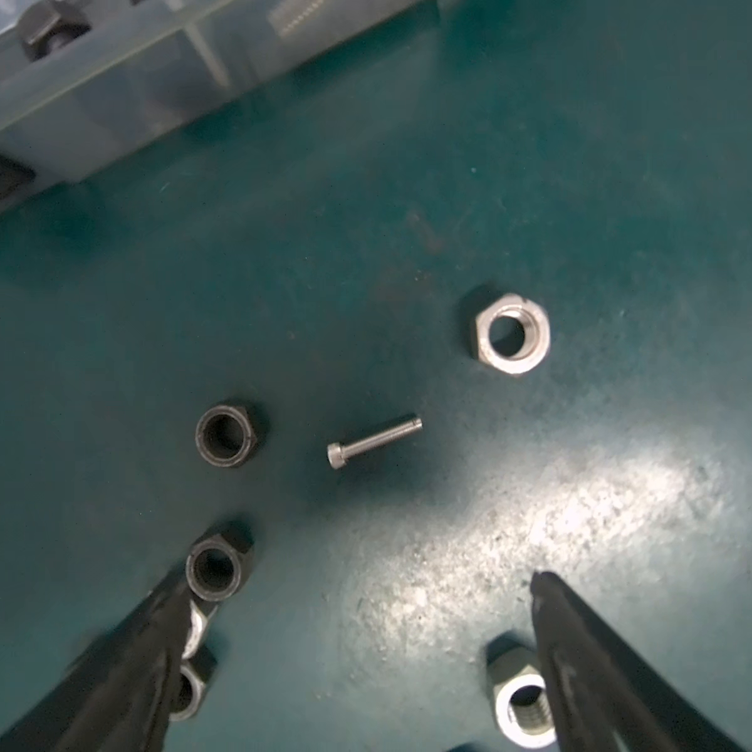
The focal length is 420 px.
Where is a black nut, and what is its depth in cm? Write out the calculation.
Pixel: (222, 554)
Edges: (205, 537), (235, 592)
Apparent size = √((235 - 205)² + (592 - 537)²) = 63 px
True size ≈ 2.1 cm
Distance from the camera = focal length · true size / apparent size = 420 · 2.1 / 63 = 14.0 cm
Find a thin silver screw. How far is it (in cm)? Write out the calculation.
Pixel: (338, 452)
Edges: (327, 458), (420, 430)
Apparent size = √((420 - 327)² + (458 - 430)²) = 97 px
True size ≈ 3.4 cm
Distance from the camera = focal length · true size / apparent size = 420 · 3.4 / 97 = 14.7 cm
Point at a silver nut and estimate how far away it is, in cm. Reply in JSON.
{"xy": [518, 309], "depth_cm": 14.0}
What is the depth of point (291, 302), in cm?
15.7
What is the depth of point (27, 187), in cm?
15.4
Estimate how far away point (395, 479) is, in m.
0.156
